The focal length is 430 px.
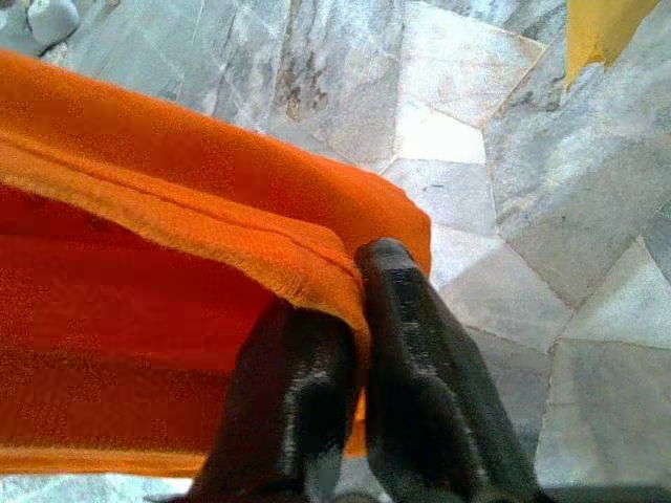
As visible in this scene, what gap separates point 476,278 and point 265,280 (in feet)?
2.295

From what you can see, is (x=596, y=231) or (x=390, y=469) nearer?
(x=390, y=469)

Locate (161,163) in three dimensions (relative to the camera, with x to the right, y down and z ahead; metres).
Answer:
(-0.036, -0.018, 0.089)

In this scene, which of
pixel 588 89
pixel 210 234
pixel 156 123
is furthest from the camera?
pixel 588 89

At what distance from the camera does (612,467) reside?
0.581 m

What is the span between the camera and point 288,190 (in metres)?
0.100

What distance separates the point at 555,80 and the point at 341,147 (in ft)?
1.363

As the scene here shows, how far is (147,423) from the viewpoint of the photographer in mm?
86

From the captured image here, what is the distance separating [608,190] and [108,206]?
30.72 inches

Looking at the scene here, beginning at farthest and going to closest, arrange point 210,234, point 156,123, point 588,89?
point 588,89 → point 156,123 → point 210,234

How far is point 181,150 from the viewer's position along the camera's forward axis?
9.1 centimetres

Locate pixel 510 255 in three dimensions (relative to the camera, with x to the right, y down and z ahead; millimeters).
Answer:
(288, 12, 706)

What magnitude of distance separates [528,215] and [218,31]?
3.166ft

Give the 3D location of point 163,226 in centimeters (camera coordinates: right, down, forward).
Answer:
(-2.5, -0.3, 6.1)

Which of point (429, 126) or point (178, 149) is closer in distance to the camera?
point (178, 149)

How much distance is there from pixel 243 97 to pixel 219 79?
4.66 inches

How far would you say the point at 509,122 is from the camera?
0.776 meters

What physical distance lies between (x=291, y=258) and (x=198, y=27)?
1375 mm

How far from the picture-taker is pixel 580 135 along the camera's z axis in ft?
2.366

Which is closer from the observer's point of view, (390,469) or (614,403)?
(390,469)

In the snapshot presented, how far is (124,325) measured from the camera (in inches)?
3.59

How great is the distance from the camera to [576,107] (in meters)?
0.739

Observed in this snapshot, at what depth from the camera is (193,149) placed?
0.091 metres
